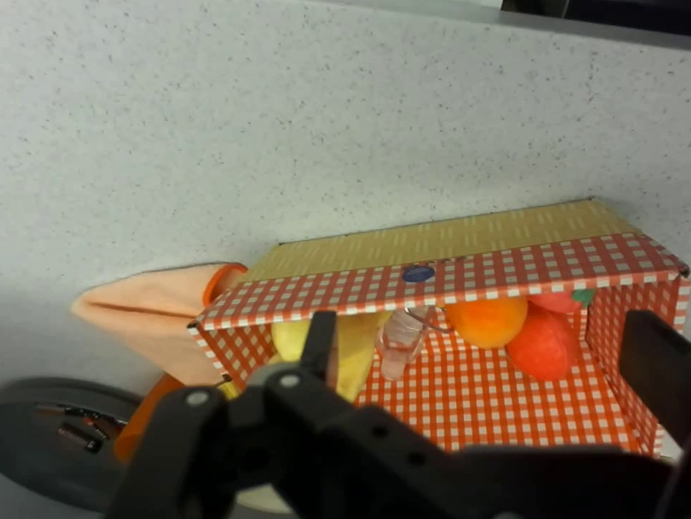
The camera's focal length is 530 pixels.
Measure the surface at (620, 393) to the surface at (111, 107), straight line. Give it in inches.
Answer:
15
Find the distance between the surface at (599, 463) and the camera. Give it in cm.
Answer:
9
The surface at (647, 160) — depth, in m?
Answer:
0.31
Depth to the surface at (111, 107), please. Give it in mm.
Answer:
338
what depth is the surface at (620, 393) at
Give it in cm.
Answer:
35
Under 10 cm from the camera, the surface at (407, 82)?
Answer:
no
